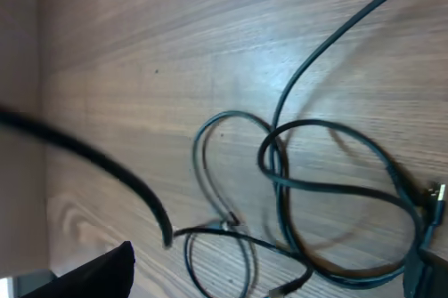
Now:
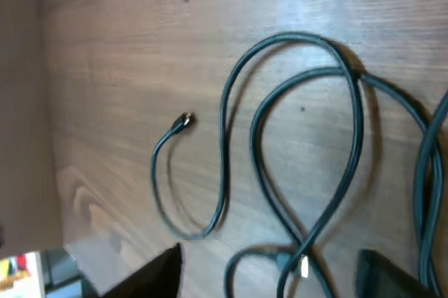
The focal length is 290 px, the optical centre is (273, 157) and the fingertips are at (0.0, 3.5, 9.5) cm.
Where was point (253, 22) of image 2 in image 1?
[197, 87]
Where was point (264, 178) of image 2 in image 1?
[207, 178]
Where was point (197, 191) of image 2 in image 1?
[167, 195]
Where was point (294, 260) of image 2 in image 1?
[221, 225]
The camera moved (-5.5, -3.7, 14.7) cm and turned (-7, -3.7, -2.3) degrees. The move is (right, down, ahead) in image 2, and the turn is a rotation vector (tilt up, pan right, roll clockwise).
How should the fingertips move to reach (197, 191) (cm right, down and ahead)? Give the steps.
Same point in image 1: (167, 195)
Lens distortion: small
Without the rotation = (167, 195) rotated by (7, 3.7, 2.3) degrees = (188, 155)
Shift in y = 155 - 191 = -36 px
Pixels from centre = 155 - 157 = -2 px
Depth = (focal length * move down - pixels from centre * move ahead) / shift = (290 * (-3.7) - (-2) * 14.7) / (-36) = (-1073 - (-29.4)) / (-36) = -1043.6 / (-36) = 29.0 cm
Right of the camera = (x - centre x) * depth / focal length = (197 - 273) * 29.0 / 290 = -7.6 cm
Down from the camera = (y - centre y) * depth / focal length = (191 - 157) * 29.0 / 290 = 3.4 cm
Offset = (right, down, depth) - fingertips = (-7.6, 3.4, 29.0) - (0.0, 3.5, 9.5) = (-7.6, -0.1, 19.5) cm
If I closed now, would that point be between the fingertips? no
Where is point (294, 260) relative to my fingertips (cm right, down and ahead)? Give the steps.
Same point in image 1: (221, 225)
Lens distortion: small
Without the rotation = (221, 225) rotated by (7, 3.7, 2.3) degrees = (239, 186)
Shift in y = 186 - 260 = -74 px
Pixels from centre = 186 - 157 = 29 px
Depth = (focal length * move down - pixels from centre * move ahead) / shift = (290 * (-3.7) - 29 * 14.7) / (-74) = (-1073 - 426.3) / (-74) = -1499.3 / (-74) = 20.3 cm
Right of the camera = (x - centre x) * depth / focal length = (294 - 273) * 20.3 / 290 = 1.5 cm
Down from the camera = (y - centre y) * depth / focal length = (260 - 157) * 20.3 / 290 = 7.2 cm
Offset = (right, down, depth) - fingertips = (1.5, 7.2, 20.3) - (0.0, 3.5, 9.5) = (1.5, 3.7, 10.8) cm
If I closed now, would that point be between the fingertips? no
